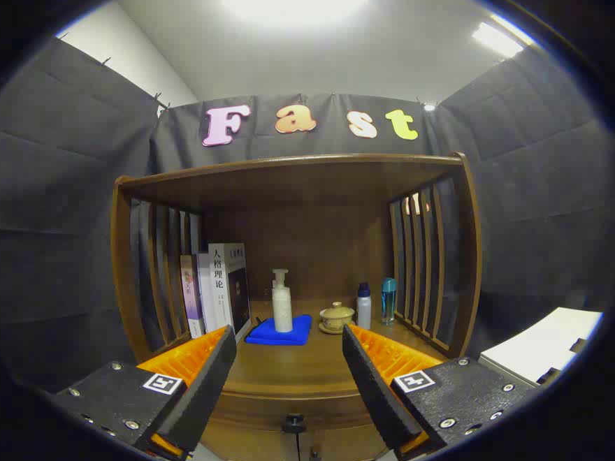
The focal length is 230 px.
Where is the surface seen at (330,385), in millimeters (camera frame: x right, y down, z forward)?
(45, 287, 289)

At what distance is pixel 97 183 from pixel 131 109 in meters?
0.567

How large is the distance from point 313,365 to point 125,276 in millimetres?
373

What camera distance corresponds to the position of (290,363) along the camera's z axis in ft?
1.213

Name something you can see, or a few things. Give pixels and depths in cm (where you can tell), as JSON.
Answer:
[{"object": "teal bottle", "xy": [388, 299], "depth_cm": 53.2}, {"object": "folded blue cloth", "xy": [296, 336], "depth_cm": 46.7}, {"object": "brown wooden drawer", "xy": [280, 446]}, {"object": "saucer", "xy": [331, 332], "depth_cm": 49.6}]

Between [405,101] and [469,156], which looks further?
[405,101]

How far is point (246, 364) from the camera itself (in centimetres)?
35.6

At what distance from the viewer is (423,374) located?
6.7 centimetres

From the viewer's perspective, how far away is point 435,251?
41.1 cm

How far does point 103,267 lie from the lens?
644 mm

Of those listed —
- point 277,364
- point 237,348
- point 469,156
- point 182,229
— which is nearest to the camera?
point 277,364

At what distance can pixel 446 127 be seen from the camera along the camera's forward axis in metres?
1.163

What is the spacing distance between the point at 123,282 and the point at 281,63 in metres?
1.986

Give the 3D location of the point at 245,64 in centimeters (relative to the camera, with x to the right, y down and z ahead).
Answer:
(-45.8, -157.0, 134.0)

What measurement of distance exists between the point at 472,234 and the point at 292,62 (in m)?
1.929

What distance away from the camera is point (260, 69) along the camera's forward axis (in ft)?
4.673

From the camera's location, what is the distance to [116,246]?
25.4cm

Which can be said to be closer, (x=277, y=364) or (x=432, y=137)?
(x=277, y=364)
